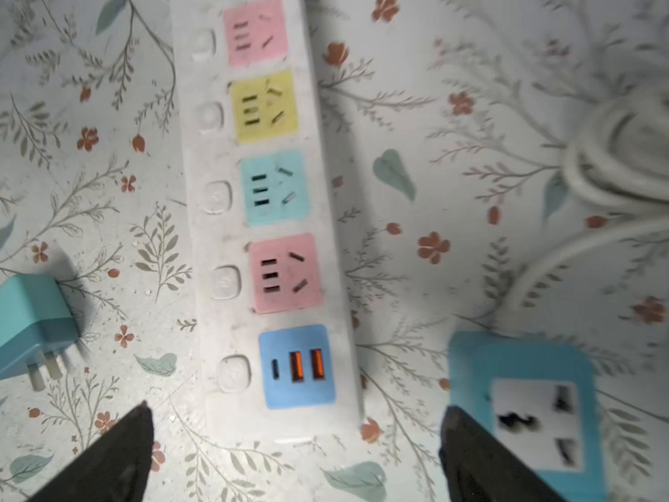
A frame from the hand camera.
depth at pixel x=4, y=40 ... 0.200 m
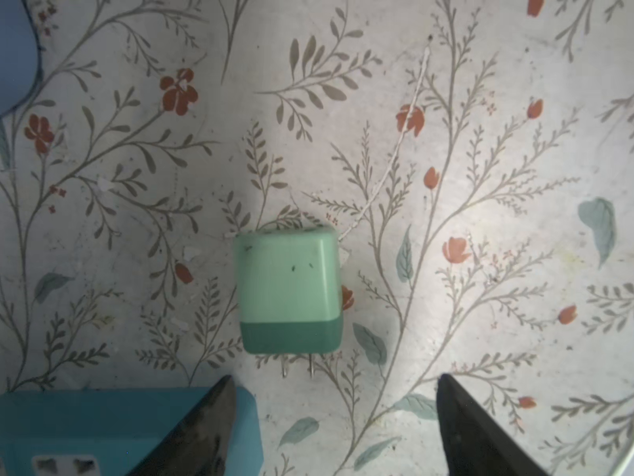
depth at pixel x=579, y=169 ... 0.103 m
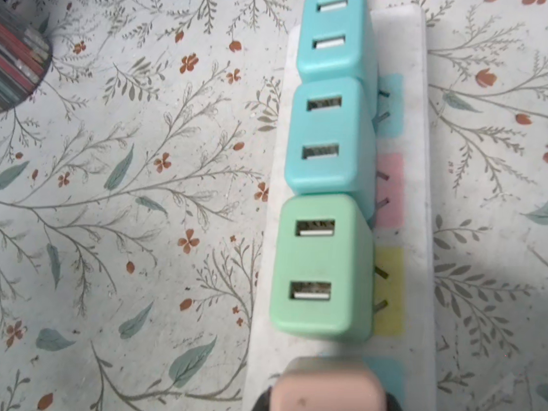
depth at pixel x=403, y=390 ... 0.113 m
